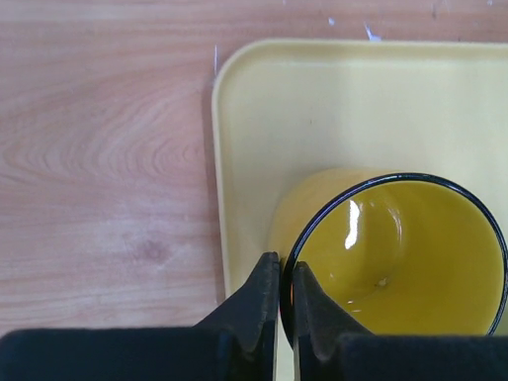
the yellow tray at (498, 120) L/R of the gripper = Right.
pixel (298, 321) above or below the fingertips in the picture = Below.
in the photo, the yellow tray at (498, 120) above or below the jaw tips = Above.
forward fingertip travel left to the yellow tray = 12.5 centimeters.
